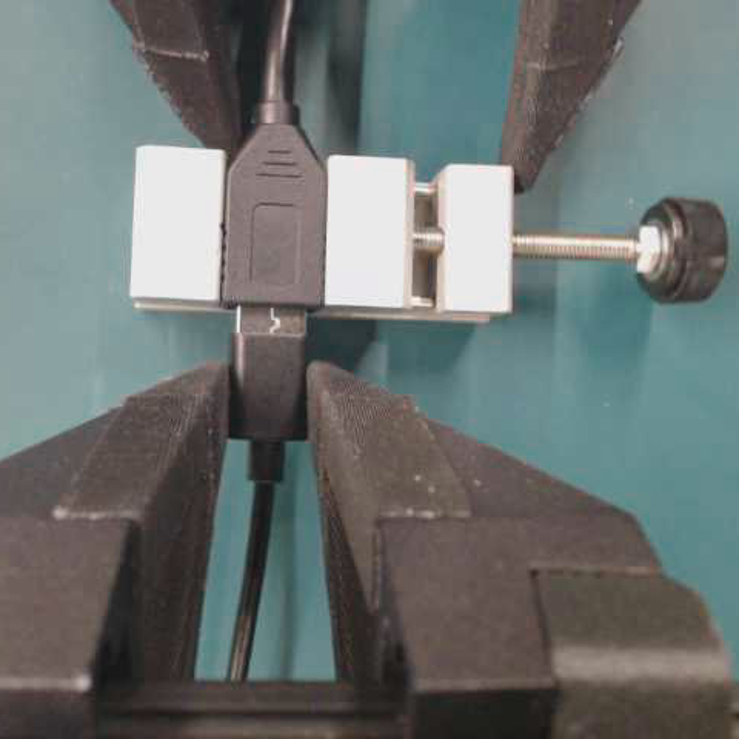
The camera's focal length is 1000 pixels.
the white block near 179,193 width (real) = 0.013 meters
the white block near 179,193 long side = 0.023 meters
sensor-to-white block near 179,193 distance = 0.150 meters
